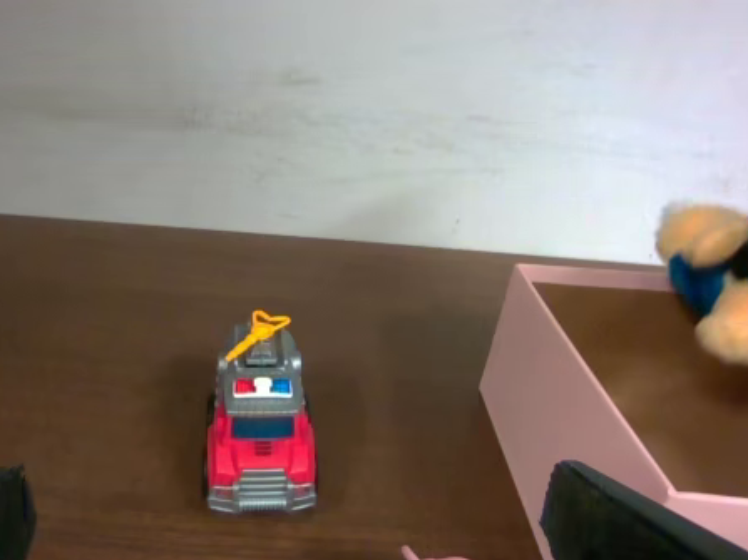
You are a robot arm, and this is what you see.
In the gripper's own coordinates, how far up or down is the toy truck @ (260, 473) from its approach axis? 0.129 m down
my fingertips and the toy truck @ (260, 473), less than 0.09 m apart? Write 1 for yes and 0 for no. 0
